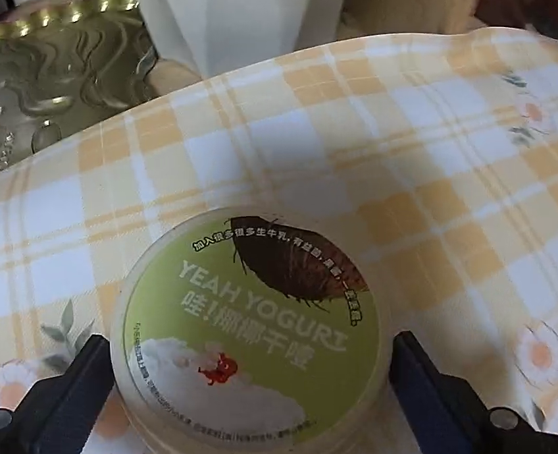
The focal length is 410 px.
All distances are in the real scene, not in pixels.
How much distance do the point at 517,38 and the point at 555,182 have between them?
0.420 feet

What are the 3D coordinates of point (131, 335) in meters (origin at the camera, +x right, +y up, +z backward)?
(-0.040, -0.030, -0.103)

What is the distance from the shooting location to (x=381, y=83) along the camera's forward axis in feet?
0.64

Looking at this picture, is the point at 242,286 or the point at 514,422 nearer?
the point at 514,422

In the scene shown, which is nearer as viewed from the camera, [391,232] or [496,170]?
[391,232]

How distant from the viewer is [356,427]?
0.10m

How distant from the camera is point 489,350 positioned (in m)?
0.13

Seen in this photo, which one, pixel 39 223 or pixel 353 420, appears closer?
pixel 353 420

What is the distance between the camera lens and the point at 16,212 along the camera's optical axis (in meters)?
0.15

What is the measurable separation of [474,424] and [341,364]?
41mm

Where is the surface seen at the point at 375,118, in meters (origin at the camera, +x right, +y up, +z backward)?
(0.046, 0.051, -0.185)

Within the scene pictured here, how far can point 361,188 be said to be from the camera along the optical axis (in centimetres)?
16.4

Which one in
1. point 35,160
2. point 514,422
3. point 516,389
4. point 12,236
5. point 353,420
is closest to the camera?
point 514,422

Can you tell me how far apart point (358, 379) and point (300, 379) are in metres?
0.02

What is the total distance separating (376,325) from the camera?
11.1cm

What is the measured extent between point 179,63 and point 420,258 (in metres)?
0.18

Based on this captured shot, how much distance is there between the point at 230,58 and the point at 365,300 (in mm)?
158

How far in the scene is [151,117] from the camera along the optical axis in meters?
0.18

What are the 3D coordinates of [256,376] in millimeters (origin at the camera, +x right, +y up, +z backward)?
(-5, -39, -100)

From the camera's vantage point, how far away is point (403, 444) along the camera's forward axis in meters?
0.11

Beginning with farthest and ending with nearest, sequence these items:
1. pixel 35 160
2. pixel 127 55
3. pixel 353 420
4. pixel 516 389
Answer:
pixel 127 55
pixel 35 160
pixel 516 389
pixel 353 420

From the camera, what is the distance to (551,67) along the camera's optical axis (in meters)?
0.23

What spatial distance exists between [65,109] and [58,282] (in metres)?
0.14
